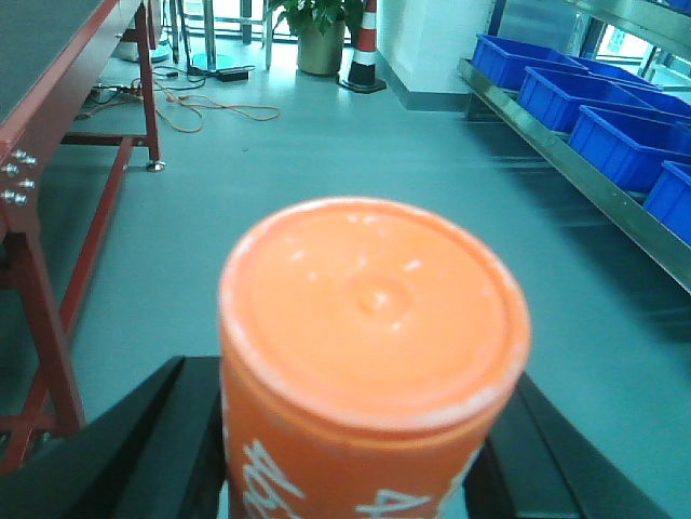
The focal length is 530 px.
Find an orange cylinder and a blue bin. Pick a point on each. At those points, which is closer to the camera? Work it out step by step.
Orange cylinder: at (375, 324), depth ≈ 8.1 cm
Blue bin: at (667, 202), depth ≈ 154.9 cm
Compare the depths: 8.1 < 154.9
Answer: orange cylinder
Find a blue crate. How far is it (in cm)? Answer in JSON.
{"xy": [502, 58], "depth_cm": 243.9}
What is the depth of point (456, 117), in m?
3.037
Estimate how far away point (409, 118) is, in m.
2.943
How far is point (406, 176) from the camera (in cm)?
239.3
